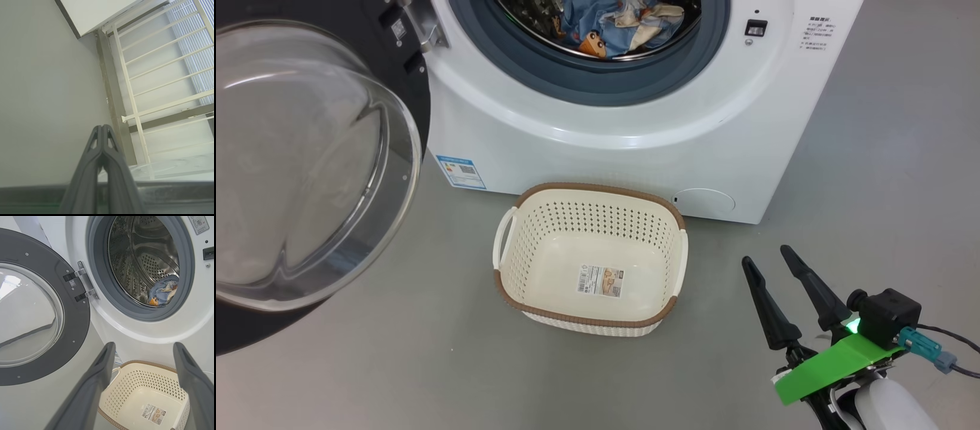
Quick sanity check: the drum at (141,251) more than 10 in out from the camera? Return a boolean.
true
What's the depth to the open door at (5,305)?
17.4 in
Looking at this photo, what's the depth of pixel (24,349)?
19.5 in
